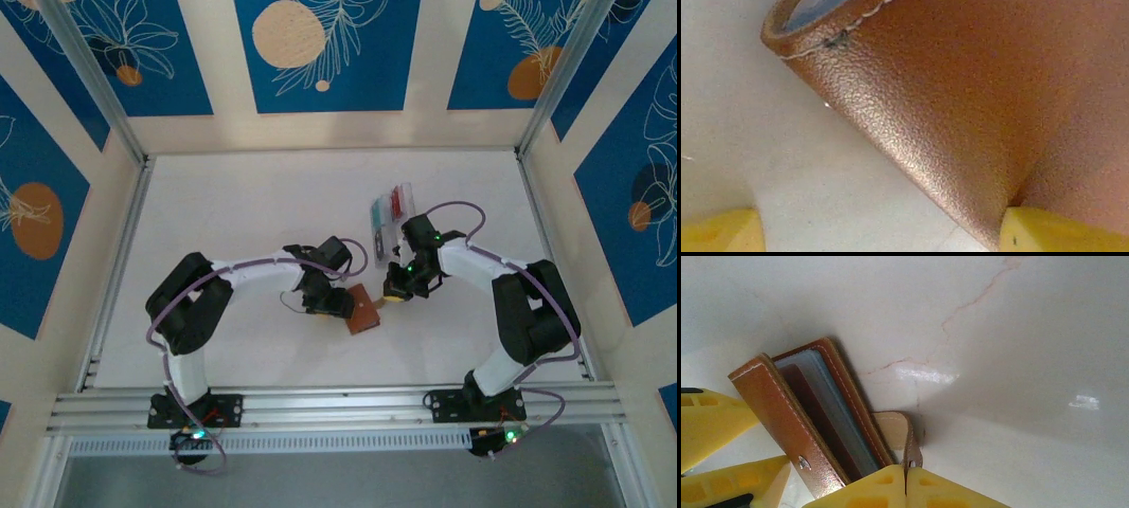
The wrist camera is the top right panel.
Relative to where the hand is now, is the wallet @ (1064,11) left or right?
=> From what I can see, right.
